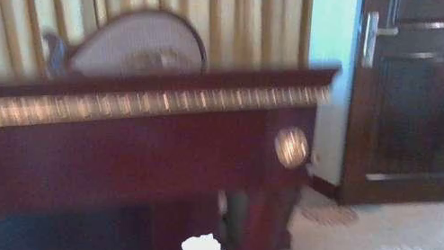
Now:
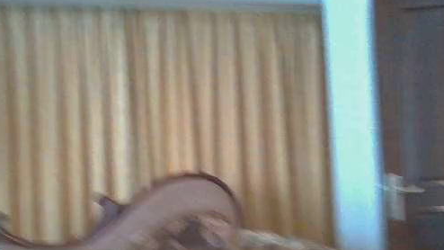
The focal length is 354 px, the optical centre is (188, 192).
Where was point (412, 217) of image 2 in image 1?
[381, 62]
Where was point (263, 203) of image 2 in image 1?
[233, 53]
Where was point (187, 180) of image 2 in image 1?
[147, 16]
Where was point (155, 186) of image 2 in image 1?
[111, 23]
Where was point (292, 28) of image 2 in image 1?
out of view
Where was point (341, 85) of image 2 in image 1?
out of view
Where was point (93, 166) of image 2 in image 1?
out of view
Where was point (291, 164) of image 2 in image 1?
[266, 7]
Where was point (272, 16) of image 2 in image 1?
out of view
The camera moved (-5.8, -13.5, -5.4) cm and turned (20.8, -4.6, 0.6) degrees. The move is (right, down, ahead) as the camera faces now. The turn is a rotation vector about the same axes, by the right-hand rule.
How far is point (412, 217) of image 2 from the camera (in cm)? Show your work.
Same point in image 1: (381, 62)
Lens distortion: small
Without the rotation = (381, 62) rotated by (-20.8, 4.6, -0.6) degrees = (405, 191)
Disparity in y = 191 − 217 = -26 px
Pixels from centre = 191 − 192 = -1 px
Depth = (focal length × move down − pixels from centre × move ahead) ÷ disparity = (354 × (-13.5) − (-1) × (-5.4)) ÷ (-26) = (-4779 − 5.4) ÷ (-26) = -4784.4 ÷ (-26) = 184.0 cm
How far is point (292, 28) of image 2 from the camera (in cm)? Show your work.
Same point in image 1: out of view, so can't triangulate
Depth by eye ≈ 281.1 cm
